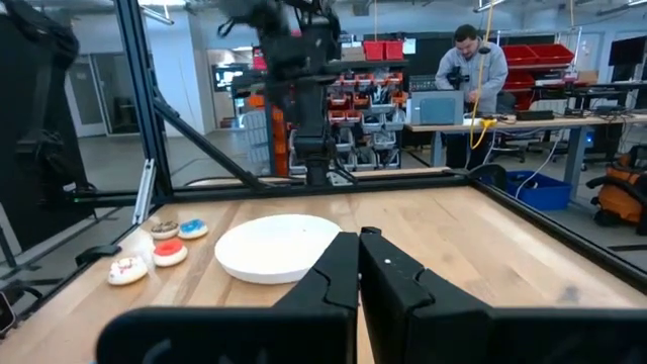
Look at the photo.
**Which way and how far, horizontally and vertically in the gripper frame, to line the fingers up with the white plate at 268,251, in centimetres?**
You'd move 9.8 centimetres to the left and 22.1 centimetres down.

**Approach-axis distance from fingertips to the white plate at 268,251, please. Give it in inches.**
13.4 inches or so.

